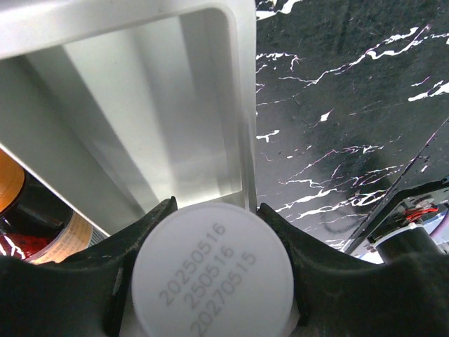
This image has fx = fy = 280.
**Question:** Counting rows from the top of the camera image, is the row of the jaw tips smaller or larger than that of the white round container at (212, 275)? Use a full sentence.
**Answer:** The row number is smaller for the jaw tips.

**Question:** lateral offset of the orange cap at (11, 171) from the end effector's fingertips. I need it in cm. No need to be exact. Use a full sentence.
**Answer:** Lining my fingers up with the orange cap at (11, 171) takes a sideways move of 7 centimetres left.

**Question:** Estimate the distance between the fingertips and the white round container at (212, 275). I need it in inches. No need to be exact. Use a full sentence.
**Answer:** Measured from the fingertips, the white round container at (212, 275) is 3 inches away.

